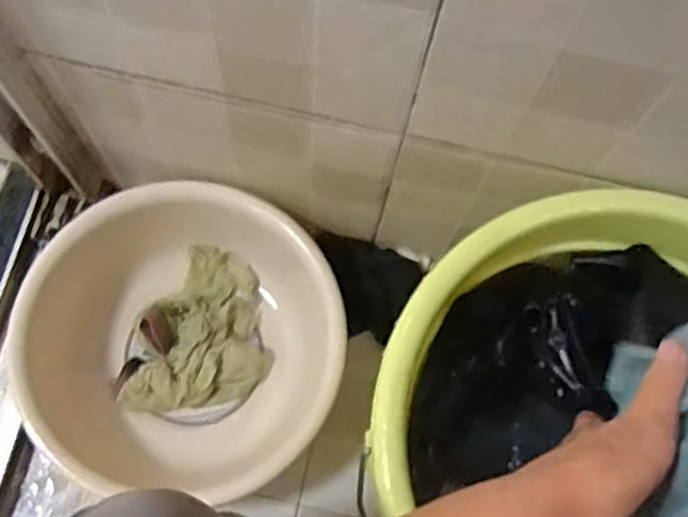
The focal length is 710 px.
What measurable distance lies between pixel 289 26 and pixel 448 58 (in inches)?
4.20

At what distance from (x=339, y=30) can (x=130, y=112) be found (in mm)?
252

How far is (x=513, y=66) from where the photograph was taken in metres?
0.467

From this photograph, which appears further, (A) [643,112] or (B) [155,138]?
(B) [155,138]

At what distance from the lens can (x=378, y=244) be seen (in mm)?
808

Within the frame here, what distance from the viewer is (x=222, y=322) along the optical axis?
0.760 m

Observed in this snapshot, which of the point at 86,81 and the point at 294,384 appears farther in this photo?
the point at 294,384

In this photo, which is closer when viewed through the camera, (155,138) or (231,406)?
(155,138)

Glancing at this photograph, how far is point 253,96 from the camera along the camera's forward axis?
562 mm

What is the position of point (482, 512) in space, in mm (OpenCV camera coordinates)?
(57, 105, 294)

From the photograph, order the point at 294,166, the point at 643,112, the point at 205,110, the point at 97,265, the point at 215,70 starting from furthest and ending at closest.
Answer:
the point at 97,265 > the point at 294,166 > the point at 205,110 > the point at 215,70 > the point at 643,112

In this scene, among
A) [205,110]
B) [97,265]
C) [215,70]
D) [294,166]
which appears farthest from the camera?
[97,265]

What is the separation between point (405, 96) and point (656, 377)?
10.48 inches

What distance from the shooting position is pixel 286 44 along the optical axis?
0.491 meters

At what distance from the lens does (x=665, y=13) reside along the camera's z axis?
39.0 cm

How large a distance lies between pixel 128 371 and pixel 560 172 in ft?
1.571

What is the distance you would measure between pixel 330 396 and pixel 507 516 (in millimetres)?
393

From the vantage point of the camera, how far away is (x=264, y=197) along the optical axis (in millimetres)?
738

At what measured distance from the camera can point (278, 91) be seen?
550mm

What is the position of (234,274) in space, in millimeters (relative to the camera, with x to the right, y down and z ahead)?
(-124, 18, 809)

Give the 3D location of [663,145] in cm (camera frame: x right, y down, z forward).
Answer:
(22.3, -7.9, 50.7)

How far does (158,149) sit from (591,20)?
42.7cm

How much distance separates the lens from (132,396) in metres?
0.740
